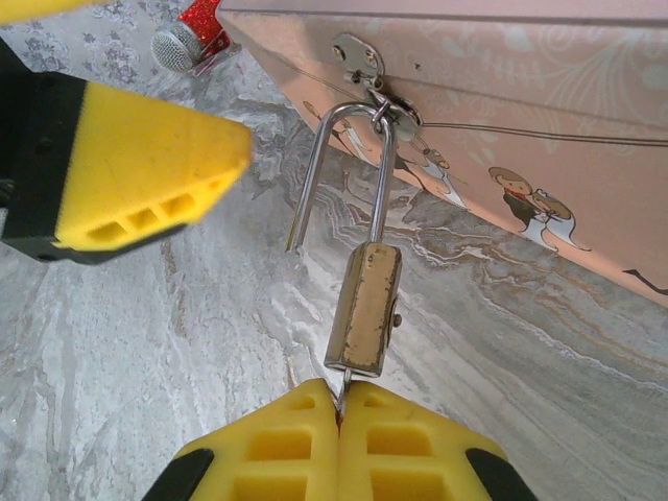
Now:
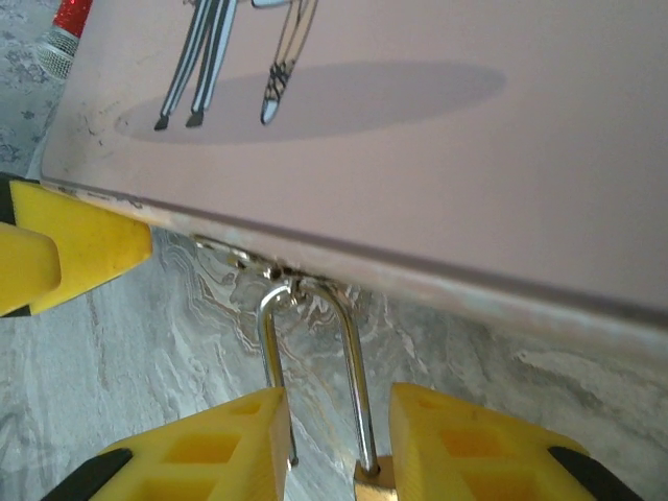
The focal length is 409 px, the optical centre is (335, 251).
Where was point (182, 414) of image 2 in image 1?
[318, 347]
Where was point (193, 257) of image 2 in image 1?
[341, 190]
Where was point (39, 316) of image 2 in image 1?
[80, 276]
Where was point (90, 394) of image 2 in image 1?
[153, 344]
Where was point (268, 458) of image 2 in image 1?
on the gripper
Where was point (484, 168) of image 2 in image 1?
out of view
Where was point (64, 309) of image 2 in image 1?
[122, 265]
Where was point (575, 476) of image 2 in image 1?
on the gripper
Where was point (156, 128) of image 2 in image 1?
out of view
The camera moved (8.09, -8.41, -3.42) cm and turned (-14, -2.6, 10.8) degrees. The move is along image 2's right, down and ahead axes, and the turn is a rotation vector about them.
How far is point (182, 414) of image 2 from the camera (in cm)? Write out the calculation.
In image 1: (318, 347)
Lens distortion: small
With the camera's turn undone = (318, 347) rotated by (14, 2.6, -10.8) degrees = (345, 246)
Disparity in y = 246 - 414 = -168 px
Pixels from centre = 246 - 251 = -5 px
Depth = (focal length * move down - pixels from centre * move ahead) / disparity = (409 * (-8.41) - (-5) * (-3.42)) / (-168) = (-3439.69 - 17.1) / (-168) = -3456.79 / (-168) = 20.6 cm
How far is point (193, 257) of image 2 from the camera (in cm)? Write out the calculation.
In image 1: (341, 190)
Lens distortion: small
With the camera's turn undone = (341, 190) rotated by (14, 2.6, -10.8) degrees = (338, 80)
Disparity in y = 80 - 257 = -177 px
Pixels from centre = 80 - 251 = -171 px
Depth = (focal length * move down - pixels from centre * move ahead) / disparity = (409 * (-8.41) - (-171) * (-3.42)) / (-177) = (-3439.69 - 584.82) / (-177) = -4024.51 / (-177) = 22.7 cm
